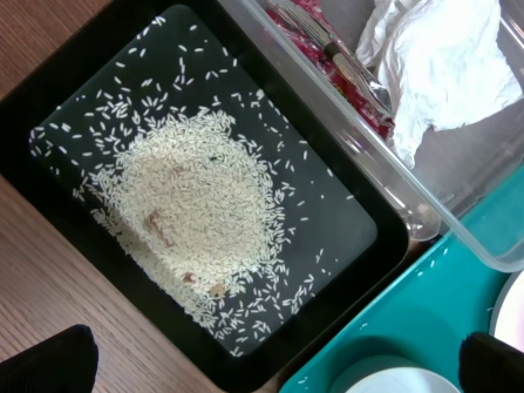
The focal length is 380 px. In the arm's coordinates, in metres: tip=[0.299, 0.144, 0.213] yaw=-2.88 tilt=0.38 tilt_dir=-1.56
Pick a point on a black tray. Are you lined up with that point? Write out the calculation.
Black tray: pixel (56, 83)
Spot straight below the gripper: (252, 230)
Gap right in the picture ≈ -0.144 m
Gap up in the picture ≈ 0.111 m
Picture right, in the arm's axes = (cos(yaw), sin(yaw)) = (cos(-2.88), sin(-2.88)) = (-0.966, -0.259)
Picture up, in the arm's axes = (-sin(yaw), cos(yaw)) = (0.259, -0.966)
Move = gap right · picture right + gap up · picture up = -0.144 · (-0.966, -0.259) + 0.111 · (0.259, -0.966) = (0.168, -0.070) m
Goal = tip + move = (0.299, 0.144) + (0.168, -0.070) = (0.467, 0.074) m
Distance to move = √(0.168² + (-0.070)²) = 0.182 m
Lined up (within 0.02 m)? 0.182 ≥ 0.02, so no
